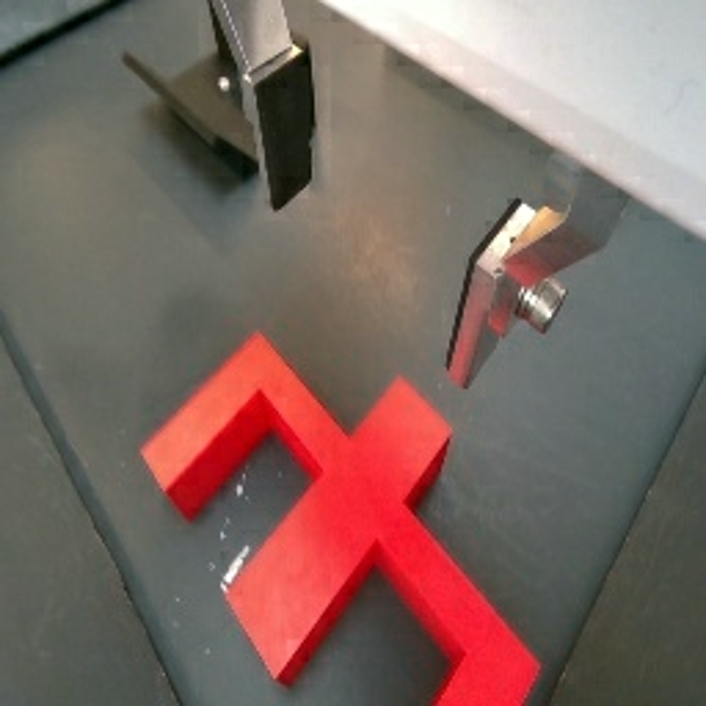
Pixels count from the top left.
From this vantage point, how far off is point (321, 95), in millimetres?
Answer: Around 351 mm.
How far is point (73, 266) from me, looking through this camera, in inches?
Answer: Looks like 11.1 in.
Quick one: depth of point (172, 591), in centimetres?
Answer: Point (172, 591) sits about 19.1 cm away.
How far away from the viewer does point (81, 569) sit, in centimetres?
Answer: Close to 18.4 cm.
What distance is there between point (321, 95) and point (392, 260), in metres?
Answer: Somewhere around 0.149 m.
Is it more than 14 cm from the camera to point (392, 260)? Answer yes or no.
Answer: yes
